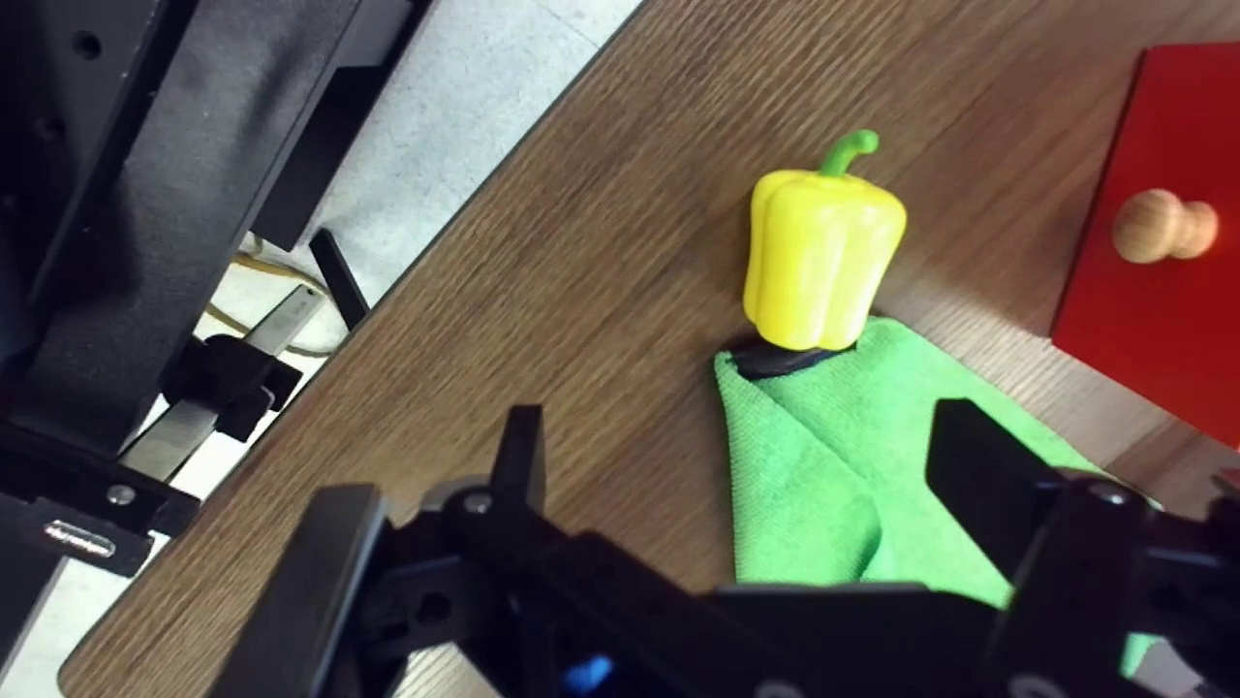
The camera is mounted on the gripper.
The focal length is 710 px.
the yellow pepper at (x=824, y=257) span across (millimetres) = 49
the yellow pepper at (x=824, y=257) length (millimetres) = 70
